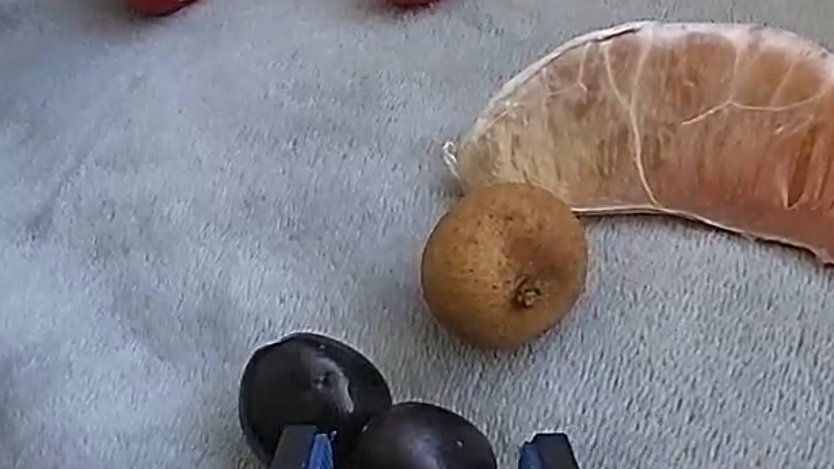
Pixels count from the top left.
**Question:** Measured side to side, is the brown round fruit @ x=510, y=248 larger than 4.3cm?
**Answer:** no

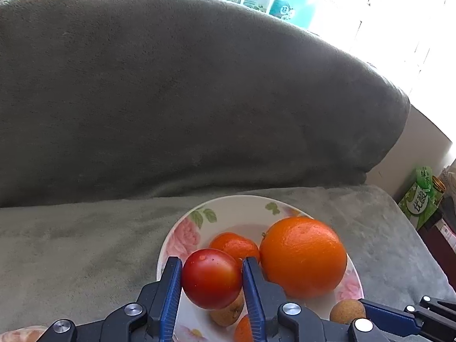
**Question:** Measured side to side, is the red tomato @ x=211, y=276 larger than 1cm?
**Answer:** yes

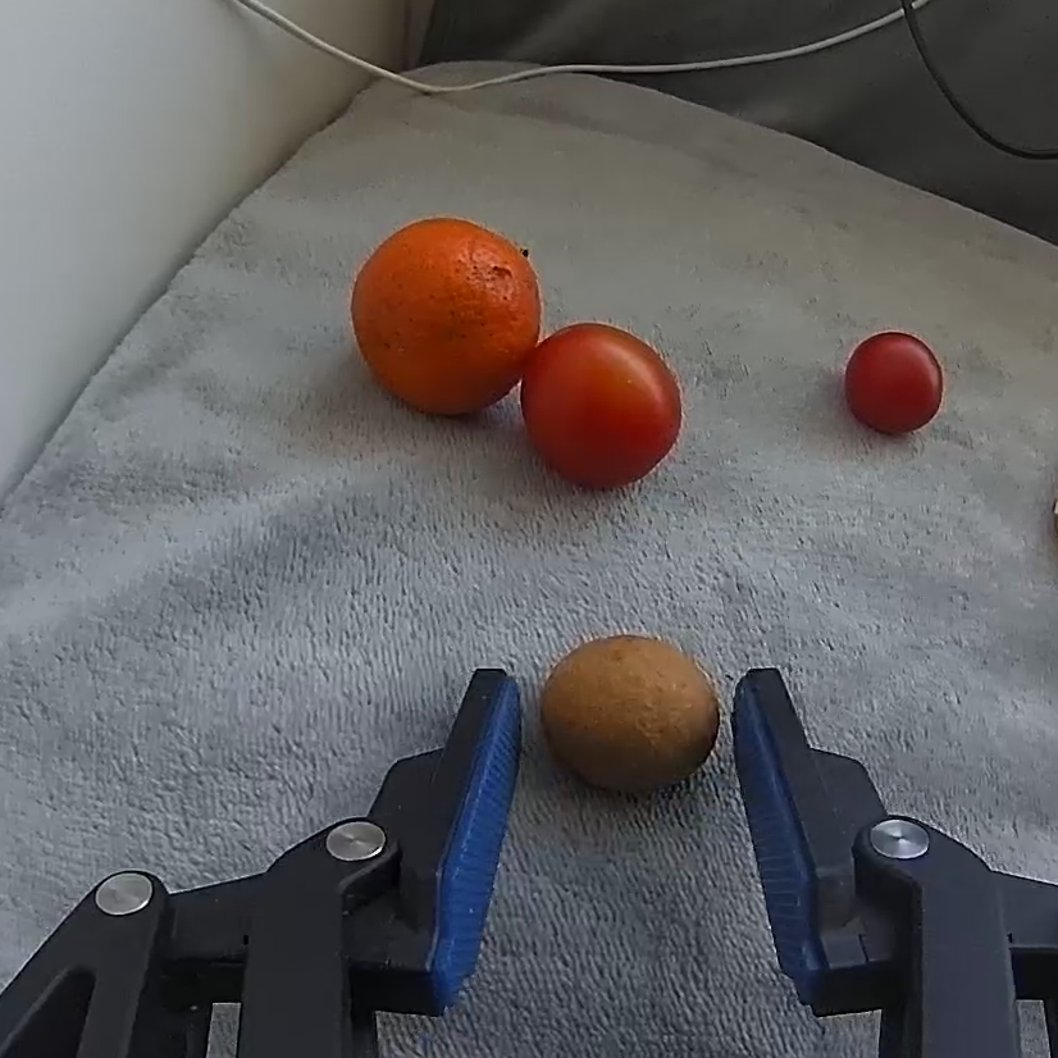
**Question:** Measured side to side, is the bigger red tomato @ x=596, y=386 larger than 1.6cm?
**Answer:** yes

